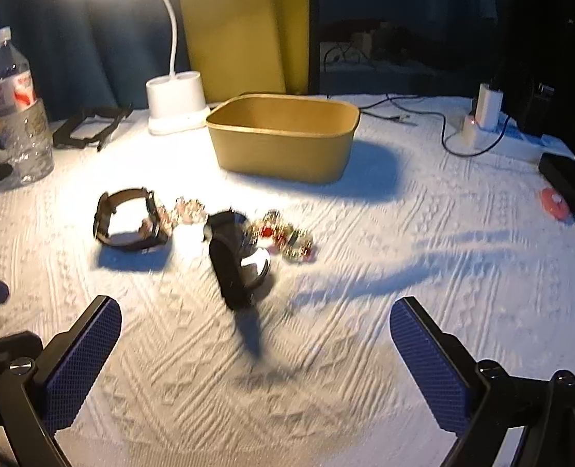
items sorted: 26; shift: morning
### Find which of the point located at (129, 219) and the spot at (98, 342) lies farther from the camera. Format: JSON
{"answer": "point located at (129, 219)"}

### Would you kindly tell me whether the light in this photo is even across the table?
No, the light is uneven, with visible shadows on the cloth.

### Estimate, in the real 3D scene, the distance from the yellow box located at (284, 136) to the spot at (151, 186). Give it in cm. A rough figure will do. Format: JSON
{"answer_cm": 16}

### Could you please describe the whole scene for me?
A pale, textured cloth covers a table, with an open yellow container near the back and dark looped bands and some beaded pieces in front of it. A white stand, a clear bottle and some dark cables are around the edges. Dark gripper fingers reach in from both sides at the front.

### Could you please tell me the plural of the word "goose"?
Geese.

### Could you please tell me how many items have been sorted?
26 items have been sorted.

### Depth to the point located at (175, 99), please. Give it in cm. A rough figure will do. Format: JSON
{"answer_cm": 44}

